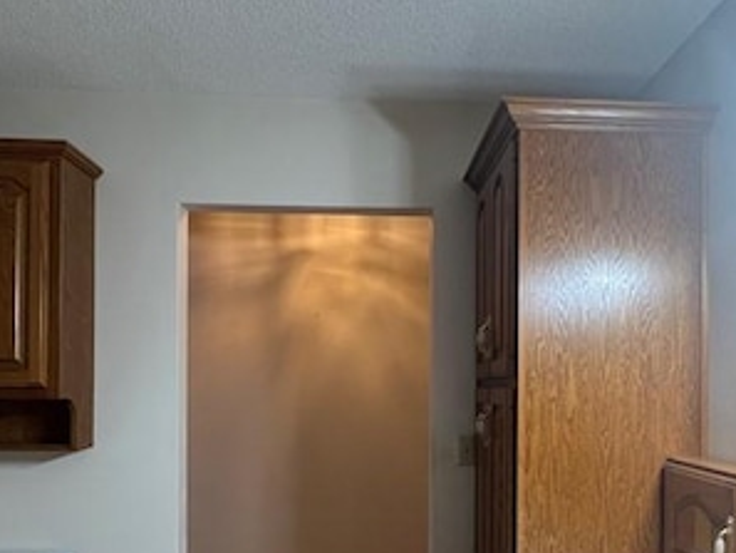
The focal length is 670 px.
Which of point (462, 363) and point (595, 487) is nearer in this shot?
point (595, 487)

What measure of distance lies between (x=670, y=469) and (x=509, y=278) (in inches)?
26.3

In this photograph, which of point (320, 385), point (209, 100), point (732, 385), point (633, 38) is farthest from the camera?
point (320, 385)

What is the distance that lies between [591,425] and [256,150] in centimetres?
151

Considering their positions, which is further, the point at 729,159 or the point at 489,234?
the point at 489,234

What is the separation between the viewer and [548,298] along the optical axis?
178cm

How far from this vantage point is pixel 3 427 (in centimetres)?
234

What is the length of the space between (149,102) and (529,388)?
1.68 metres

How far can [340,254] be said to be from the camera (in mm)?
3806

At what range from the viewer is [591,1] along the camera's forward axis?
189 cm

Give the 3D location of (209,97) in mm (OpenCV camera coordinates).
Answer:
(-546, -595, 2548)

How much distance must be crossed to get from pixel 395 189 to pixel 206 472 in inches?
82.1

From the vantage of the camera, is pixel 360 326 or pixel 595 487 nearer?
pixel 595 487

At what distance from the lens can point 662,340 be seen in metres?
1.76

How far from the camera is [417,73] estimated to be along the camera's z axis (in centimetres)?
233

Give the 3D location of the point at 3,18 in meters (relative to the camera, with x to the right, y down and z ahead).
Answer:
(-1.01, -0.69, 2.12)

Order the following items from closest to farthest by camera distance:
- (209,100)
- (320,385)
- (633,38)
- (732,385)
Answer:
(732,385) < (633,38) < (209,100) < (320,385)

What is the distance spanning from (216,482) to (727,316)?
9.35 feet

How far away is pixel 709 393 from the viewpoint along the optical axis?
67.5 inches

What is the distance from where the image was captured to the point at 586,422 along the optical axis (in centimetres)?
172

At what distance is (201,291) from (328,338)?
0.74 metres

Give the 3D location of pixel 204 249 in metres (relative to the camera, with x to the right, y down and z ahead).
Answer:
(-0.88, -0.11, 3.81)

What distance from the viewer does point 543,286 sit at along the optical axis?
1781 mm
